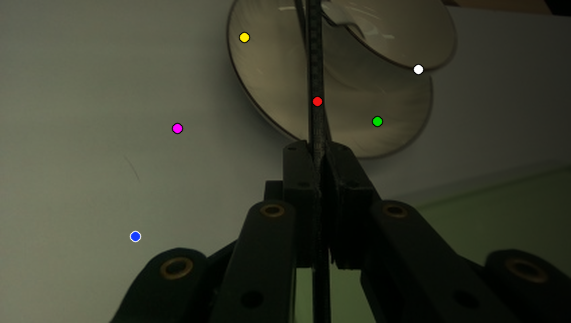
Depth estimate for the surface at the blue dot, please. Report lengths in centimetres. about 17 centimeters
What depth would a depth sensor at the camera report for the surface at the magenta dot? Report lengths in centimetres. about 21 centimeters
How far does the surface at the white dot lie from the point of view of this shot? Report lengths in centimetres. about 19 centimeters
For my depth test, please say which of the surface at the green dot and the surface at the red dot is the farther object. the surface at the green dot
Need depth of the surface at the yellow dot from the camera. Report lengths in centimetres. about 23 centimeters
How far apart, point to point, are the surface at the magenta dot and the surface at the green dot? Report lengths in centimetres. about 16 centimeters
